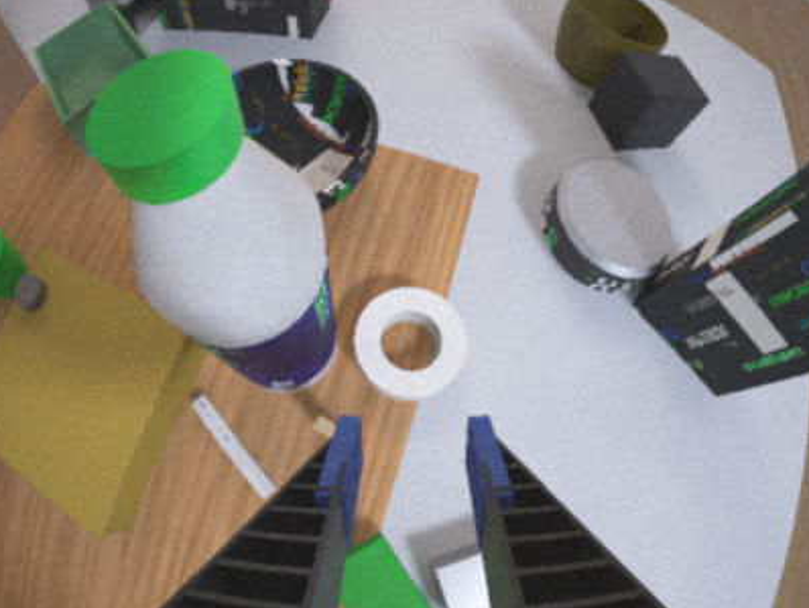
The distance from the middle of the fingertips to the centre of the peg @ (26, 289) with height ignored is 8.5 inches.
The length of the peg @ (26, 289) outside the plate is 0.3 inches.
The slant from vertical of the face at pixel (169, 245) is 24 deg.
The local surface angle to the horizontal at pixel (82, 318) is 0 deg.
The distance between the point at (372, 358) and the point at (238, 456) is 3.4 inches.
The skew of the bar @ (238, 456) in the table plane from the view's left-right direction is 49 deg.
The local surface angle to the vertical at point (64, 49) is 0 deg.
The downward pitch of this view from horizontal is 71 deg.
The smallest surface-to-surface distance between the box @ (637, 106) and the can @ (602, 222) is 1.6 inches.
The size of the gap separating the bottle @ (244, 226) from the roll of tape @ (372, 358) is 0.4 inches.
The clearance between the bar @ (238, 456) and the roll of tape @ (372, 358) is 2.9 inches.
